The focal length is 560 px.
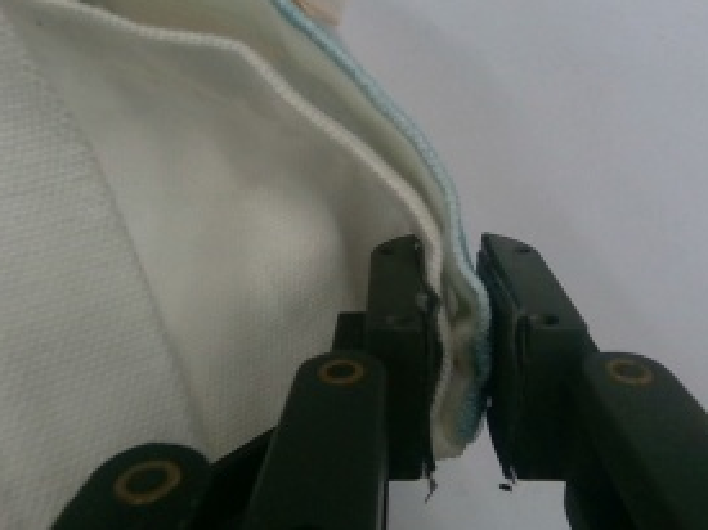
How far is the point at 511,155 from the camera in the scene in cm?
19.4

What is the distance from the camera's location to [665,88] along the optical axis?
0.202 metres

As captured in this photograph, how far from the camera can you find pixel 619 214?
191 mm

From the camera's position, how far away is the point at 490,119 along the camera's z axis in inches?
7.73

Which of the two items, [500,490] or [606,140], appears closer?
[500,490]

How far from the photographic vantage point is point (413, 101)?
0.196 m

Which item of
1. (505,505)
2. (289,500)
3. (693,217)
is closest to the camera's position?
(289,500)

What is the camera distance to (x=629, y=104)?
0.656 ft

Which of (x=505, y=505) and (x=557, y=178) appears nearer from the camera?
(x=505, y=505)

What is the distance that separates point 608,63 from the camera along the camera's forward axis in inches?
8.00

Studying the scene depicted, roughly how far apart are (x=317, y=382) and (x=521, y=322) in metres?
0.029

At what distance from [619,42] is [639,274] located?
0.091m

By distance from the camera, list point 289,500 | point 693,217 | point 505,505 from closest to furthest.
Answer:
point 289,500 < point 505,505 < point 693,217

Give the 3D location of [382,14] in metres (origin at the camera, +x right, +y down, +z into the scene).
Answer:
(0.011, -0.092, 0.203)

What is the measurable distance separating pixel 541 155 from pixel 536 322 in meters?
0.135

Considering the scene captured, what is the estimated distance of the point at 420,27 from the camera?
203 mm

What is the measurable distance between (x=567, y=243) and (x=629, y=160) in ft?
0.135

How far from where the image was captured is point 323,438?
0.198 ft

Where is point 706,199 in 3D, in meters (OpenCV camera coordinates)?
(0.129, -0.024, 0.193)

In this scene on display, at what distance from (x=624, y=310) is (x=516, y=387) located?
0.128 meters

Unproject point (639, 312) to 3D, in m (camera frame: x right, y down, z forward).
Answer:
(0.098, 0.016, 0.184)

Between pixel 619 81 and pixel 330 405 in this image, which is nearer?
pixel 330 405

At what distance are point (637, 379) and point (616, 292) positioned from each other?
13.1 centimetres
